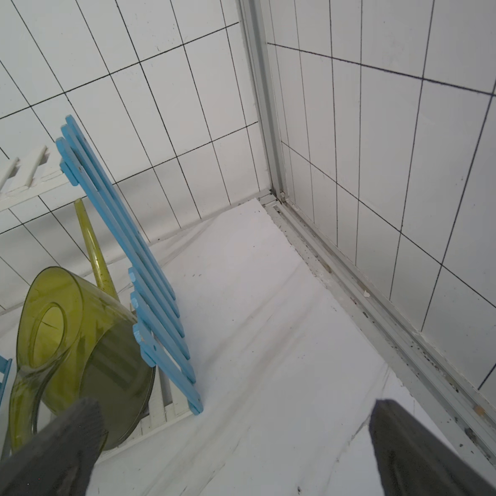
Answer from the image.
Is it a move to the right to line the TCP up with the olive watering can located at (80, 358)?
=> No
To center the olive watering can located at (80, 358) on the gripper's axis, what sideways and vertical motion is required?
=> In the gripper's frame, pointing the fingers straight at the olive watering can located at (80, 358) calls for a shift of 159mm to the left and 127mm down.
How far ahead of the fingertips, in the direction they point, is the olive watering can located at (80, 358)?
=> Ignoring sideways offset, the olive watering can located at (80, 358) is ahead of the fingertips along the gripper's pointing direction by 145mm.
